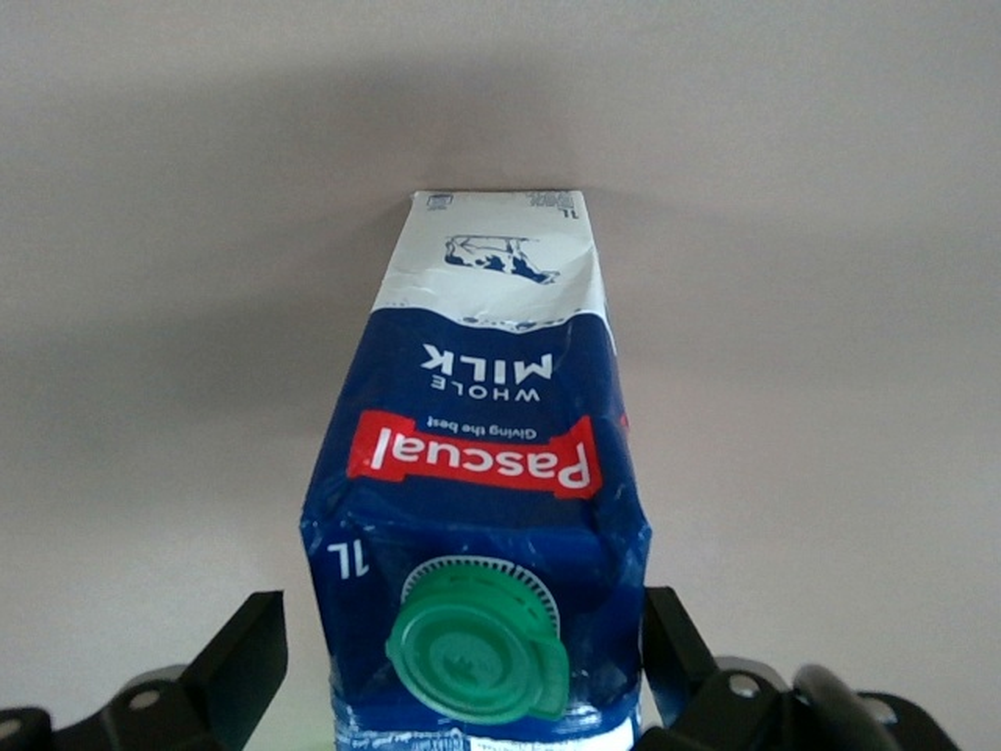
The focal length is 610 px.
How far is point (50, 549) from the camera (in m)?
0.378
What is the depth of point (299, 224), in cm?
27.1
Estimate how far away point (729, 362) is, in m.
0.312
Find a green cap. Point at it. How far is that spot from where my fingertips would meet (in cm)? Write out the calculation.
Where the fingertips would meet: at (464, 598), depth ≈ 16.4 cm
Green cap: at (474, 648), depth ≈ 10.8 cm
Ahead = object depth − fingertip depth = 10.8 − 16.4 = -5.6 cm
Right of the fingertips ≈ 0.5 cm
Down from the fingertips ≈ -1.1 cm
Straight-line distance = √(ahead² + right² + down²) = √((-5.6)² + 0.5² + (-1.1)²) = 5.7 cm
